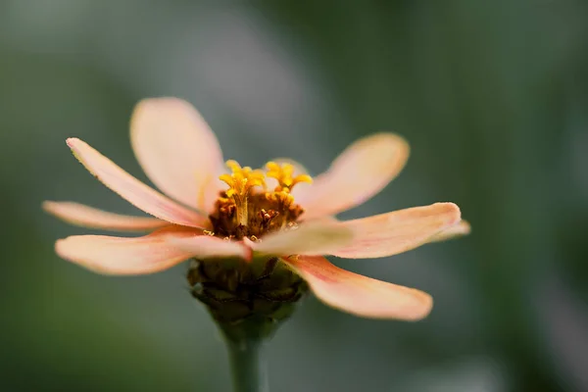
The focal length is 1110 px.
Prompt: closer one? the petal at column 360, row 291 / the yellow stamen at column 241, row 186
A. the yellow stamen
B. the petal
Response: B

Prompt: depth from camera for the flower at column 252, row 213
A. 9 cm
B. 6 cm
C. 14 cm
Response: C

Prompt: Estimate the camera's range to the green calyx.
A. 12 cm
B. 20 cm
Response: A

Prompt: Work out which of the point at column 246, row 319 and the point at column 146, row 115 is closer to the camera.
A. the point at column 146, row 115
B. the point at column 246, row 319
Response: B

Prompt: How far away from the viewer does the point at column 200, row 145 sit?
A. 7 cm
B. 16 cm
Response: B

